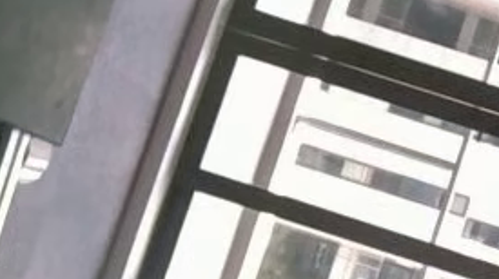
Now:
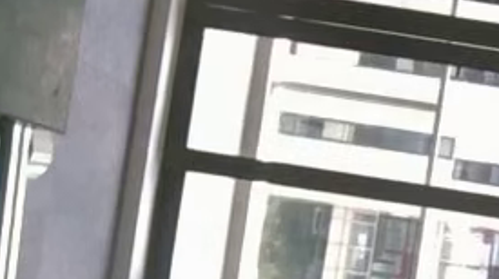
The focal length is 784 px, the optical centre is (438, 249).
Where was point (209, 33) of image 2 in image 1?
[242, 60]
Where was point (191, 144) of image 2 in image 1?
[204, 165]
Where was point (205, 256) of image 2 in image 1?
[200, 277]
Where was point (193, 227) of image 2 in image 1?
[192, 246]
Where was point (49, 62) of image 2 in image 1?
[59, 74]
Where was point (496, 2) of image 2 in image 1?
out of view
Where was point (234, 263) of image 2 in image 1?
out of view
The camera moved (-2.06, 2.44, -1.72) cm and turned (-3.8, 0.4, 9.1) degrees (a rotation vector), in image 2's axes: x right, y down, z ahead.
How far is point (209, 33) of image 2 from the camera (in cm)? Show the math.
Same point in image 1: (242, 60)
Lens distortion: small
Corrected for the turn = (242, 60) rotated by (3.8, -0.4, -9.1) degrees = (201, 39)
Shift in x = 201 − 209 = -8 px, too small to triangulate
Estimated depth ≈ 278.3 cm
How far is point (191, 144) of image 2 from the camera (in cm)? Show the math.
Same point in image 1: (204, 165)
Lens distortion: small
Corrected for the turn = (204, 165) rotated by (3.8, -0.4, -9.1) degrees = (182, 151)
Shift in x = 182 − 191 = -9 px, too small to triangulate
Estimated depth ≈ 277.5 cm
